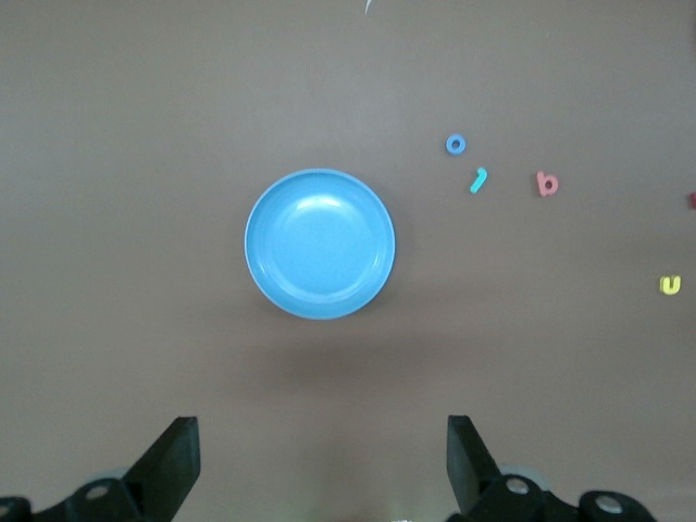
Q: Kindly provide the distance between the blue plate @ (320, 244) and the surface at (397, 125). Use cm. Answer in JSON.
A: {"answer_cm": 19}
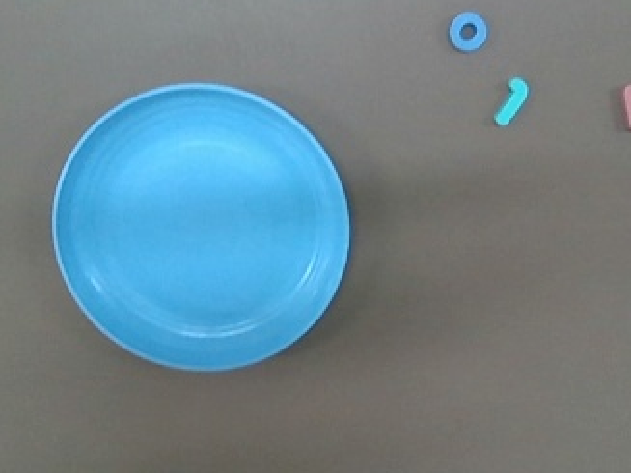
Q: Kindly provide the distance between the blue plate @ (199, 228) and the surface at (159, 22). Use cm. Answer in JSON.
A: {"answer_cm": 14}
